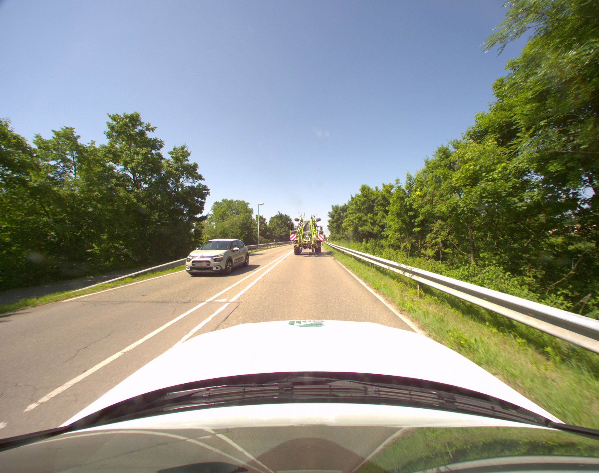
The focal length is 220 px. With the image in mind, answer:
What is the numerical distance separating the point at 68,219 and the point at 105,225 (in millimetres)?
2227

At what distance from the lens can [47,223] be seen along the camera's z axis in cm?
1104

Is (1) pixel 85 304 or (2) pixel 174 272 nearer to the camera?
(1) pixel 85 304

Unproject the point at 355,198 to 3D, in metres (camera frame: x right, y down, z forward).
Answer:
(7.64, -5.43, 33.18)

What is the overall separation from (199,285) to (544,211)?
1586cm

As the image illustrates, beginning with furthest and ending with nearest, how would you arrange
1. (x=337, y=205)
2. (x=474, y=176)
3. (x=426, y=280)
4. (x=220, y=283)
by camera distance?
(x=337, y=205)
(x=474, y=176)
(x=220, y=283)
(x=426, y=280)

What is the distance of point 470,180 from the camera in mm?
7526

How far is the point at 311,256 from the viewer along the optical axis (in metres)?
17.4

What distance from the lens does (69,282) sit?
33.3ft

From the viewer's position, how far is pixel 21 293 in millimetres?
7944

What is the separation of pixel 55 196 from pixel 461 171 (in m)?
17.3

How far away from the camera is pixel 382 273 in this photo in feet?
27.0

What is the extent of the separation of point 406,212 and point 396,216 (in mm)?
1991

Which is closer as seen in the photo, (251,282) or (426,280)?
(426,280)

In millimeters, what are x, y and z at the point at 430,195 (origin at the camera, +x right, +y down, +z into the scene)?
(7890, -2417, 13894)

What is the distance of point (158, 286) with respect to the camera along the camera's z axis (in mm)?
7001

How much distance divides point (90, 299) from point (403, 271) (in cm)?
804

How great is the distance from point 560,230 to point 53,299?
1920cm

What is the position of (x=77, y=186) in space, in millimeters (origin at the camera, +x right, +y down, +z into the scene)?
(-11451, -2421, 11344)

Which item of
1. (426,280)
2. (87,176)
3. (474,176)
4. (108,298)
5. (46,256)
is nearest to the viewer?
(426,280)

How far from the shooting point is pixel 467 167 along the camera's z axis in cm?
716

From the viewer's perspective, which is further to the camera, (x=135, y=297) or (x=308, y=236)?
(x=308, y=236)

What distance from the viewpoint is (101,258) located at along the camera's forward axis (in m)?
13.5
